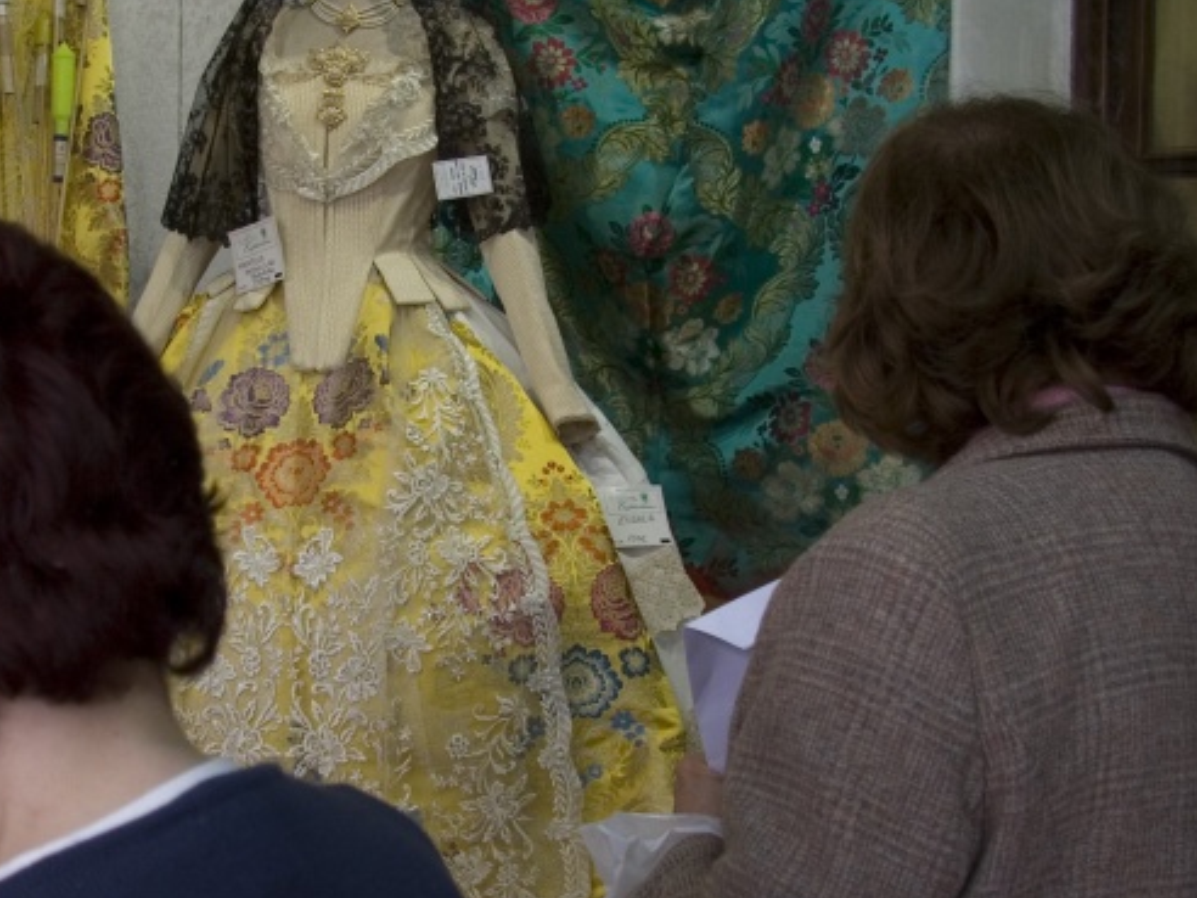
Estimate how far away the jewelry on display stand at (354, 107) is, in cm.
266.8
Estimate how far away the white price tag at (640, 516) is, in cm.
255.9
